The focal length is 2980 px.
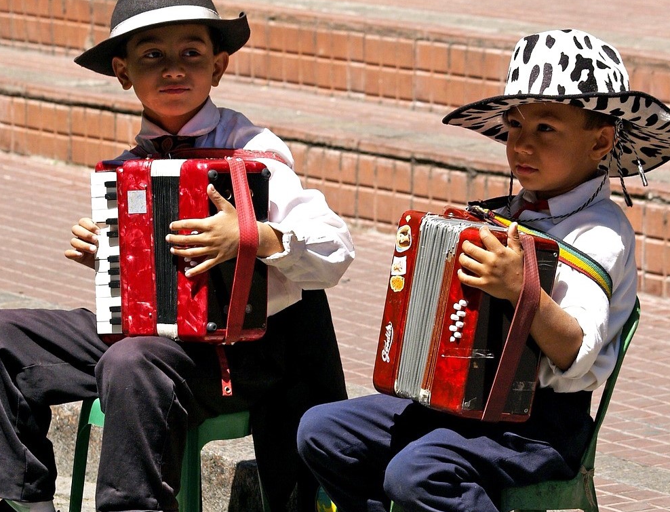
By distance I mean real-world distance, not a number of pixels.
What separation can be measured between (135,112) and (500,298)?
34.7 feet

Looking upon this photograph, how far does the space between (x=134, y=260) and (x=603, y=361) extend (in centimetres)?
127

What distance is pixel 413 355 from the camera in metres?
6.51

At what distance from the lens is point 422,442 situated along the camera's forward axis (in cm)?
649

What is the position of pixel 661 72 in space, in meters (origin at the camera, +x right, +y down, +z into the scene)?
(1.68, -0.94, 15.32)

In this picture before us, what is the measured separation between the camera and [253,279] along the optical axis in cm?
723

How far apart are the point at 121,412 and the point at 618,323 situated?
1225mm

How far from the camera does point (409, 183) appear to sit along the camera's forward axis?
47.8 ft

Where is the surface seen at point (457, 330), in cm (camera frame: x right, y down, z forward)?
(26, 16, 632)

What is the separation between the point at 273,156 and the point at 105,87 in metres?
10.4

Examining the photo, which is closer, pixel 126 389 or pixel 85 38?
pixel 126 389

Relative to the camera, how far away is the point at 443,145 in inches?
584

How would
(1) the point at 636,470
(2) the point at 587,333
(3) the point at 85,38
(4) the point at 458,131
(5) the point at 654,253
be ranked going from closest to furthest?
1. (2) the point at 587,333
2. (1) the point at 636,470
3. (5) the point at 654,253
4. (4) the point at 458,131
5. (3) the point at 85,38

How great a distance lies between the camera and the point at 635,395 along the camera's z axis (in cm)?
1038

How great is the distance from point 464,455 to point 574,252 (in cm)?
51

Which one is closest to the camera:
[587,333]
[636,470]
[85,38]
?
[587,333]

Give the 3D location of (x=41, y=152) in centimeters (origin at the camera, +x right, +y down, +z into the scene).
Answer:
(-178, -63, 1809)

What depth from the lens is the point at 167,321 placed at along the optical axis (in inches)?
284

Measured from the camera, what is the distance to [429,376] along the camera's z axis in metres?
6.41

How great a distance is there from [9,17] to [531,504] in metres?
15.1

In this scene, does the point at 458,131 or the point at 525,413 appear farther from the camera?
the point at 458,131

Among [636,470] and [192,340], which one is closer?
[192,340]

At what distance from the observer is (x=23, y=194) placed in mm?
16443
